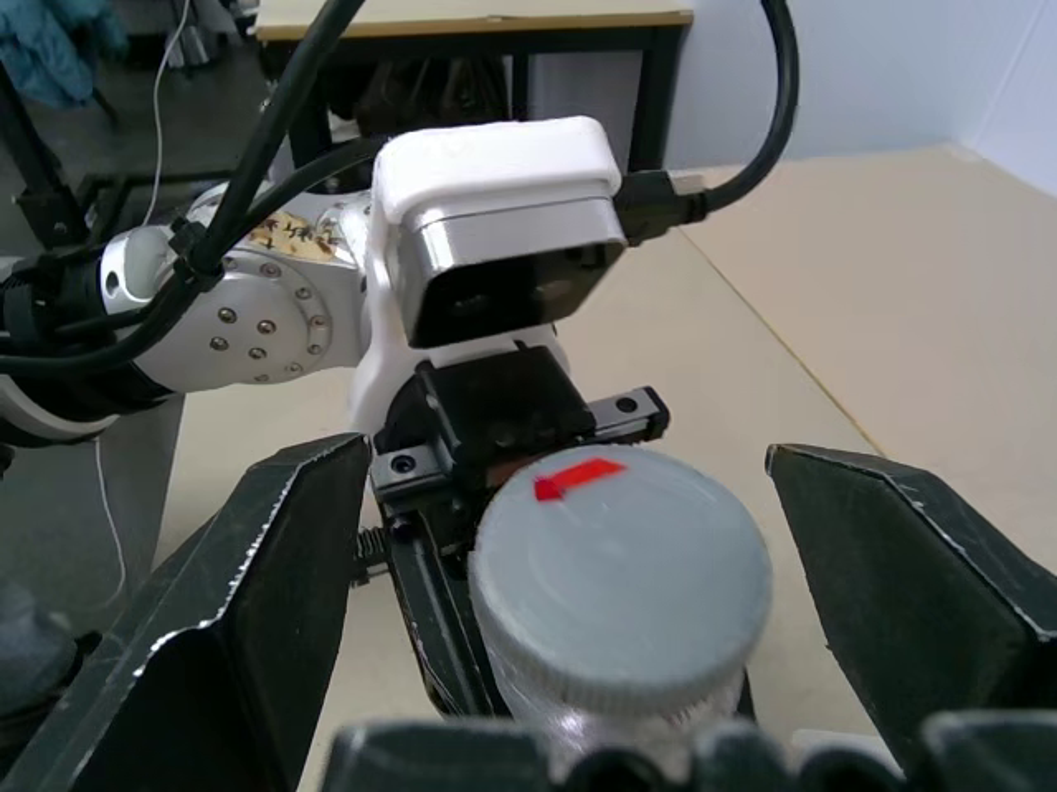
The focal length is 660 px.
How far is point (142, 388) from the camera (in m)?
0.242
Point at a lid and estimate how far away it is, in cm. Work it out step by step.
Location: (621, 578)
Edges: (487, 514), (751, 646)
Size in the image = √((751 − 487)² + (646 − 514)²) = 295 px
Real size ≈ 4.3 cm
Distance = focal length × real size / size in the image = 660 × 4.3 / 295 = 9.6 cm
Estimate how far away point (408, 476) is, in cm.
14.5
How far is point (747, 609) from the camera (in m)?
0.092
